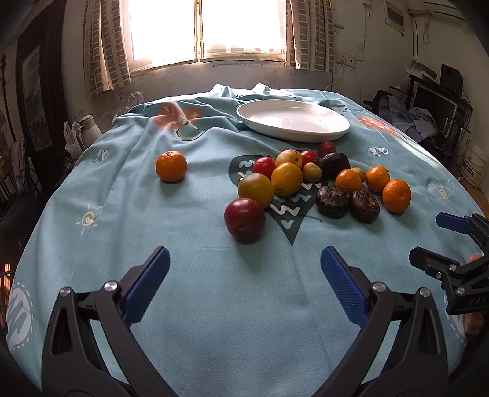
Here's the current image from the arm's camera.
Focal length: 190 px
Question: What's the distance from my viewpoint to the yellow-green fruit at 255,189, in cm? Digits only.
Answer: 19.4

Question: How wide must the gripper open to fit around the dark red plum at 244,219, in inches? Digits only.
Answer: 1.5

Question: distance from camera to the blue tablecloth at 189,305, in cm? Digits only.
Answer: 12.6

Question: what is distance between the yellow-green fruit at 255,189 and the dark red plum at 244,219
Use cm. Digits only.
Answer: 4.3

